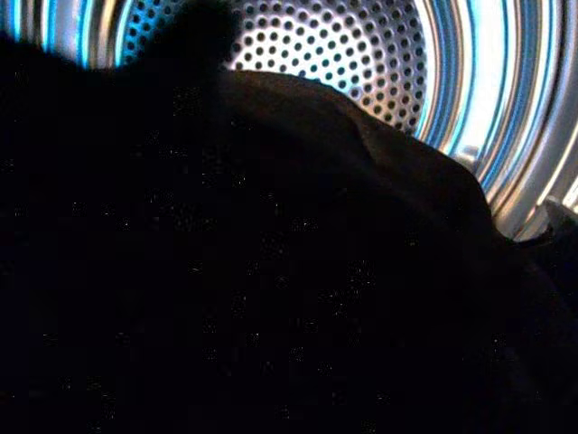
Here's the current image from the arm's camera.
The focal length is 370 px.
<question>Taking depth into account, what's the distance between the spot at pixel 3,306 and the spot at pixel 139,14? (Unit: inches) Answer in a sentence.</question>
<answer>A straight line from the spot at pixel 3,306 to the spot at pixel 139,14 would be 16.0in long.</answer>
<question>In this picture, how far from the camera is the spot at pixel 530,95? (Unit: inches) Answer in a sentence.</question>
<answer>Looking through the camera, the spot at pixel 530,95 is about 13.5in away.</answer>
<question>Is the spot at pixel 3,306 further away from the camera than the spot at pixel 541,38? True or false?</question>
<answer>false</answer>
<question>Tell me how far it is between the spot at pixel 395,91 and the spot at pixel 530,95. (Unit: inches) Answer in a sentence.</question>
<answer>The spot at pixel 395,91 and the spot at pixel 530,95 sit about 4.9in from each other.</answer>
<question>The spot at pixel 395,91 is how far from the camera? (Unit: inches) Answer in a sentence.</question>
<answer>The scene depth at the spot at pixel 395,91 is 15.3in.</answer>
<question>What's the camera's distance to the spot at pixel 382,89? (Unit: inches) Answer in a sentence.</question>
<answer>The distance between the lens and the spot at pixel 382,89 is 15.3in.</answer>
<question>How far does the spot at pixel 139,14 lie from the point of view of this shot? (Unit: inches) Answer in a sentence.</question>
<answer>The depth of the spot at pixel 139,14 is 15.0in.</answer>
